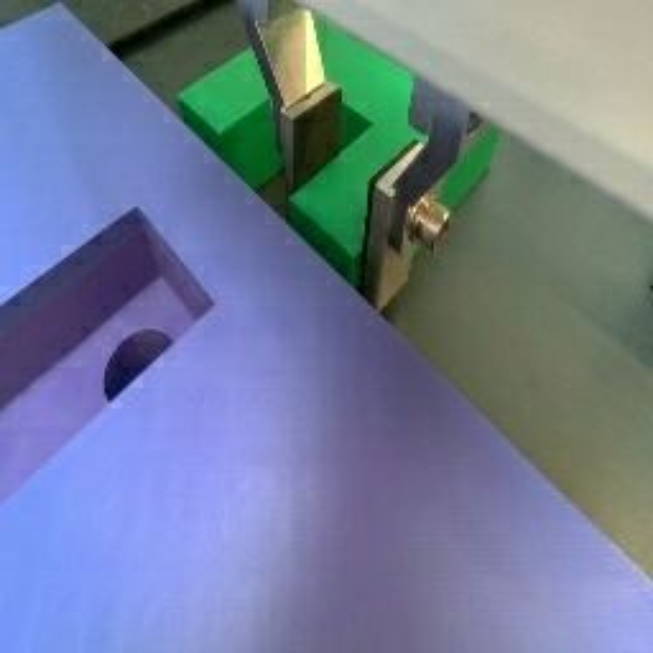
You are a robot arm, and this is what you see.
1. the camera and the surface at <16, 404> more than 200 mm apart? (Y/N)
N.
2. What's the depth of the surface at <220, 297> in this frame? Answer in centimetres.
8.7 cm.
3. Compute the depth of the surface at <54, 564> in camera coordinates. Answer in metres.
0.063 m.
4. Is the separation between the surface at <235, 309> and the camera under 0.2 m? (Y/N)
Y.
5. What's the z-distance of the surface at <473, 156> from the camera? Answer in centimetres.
16.9 cm.
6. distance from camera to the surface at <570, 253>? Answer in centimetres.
16.4 cm.
